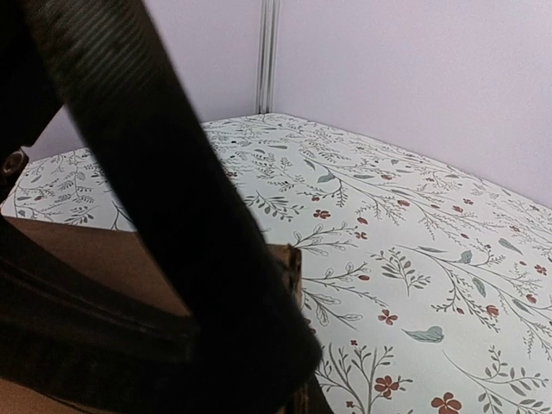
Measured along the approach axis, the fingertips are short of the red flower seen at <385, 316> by 5.9 cm.
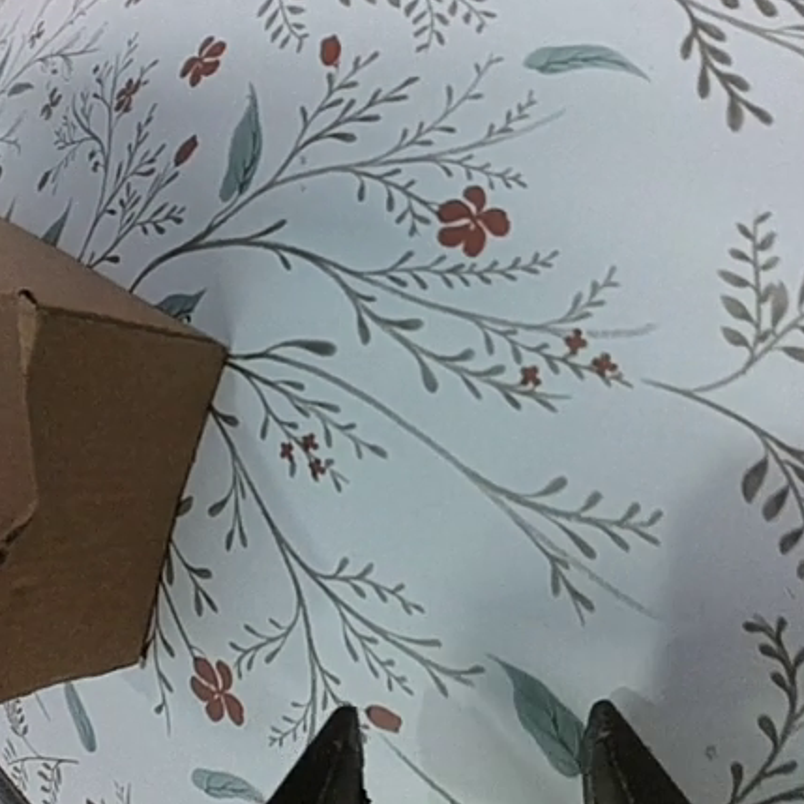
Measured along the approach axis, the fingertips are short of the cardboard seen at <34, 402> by 2.7 cm.
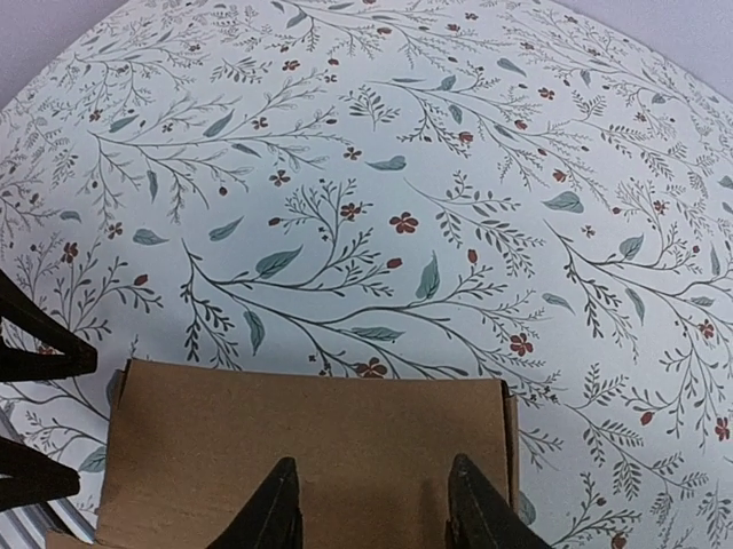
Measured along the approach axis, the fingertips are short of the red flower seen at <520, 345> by 11.3 cm.
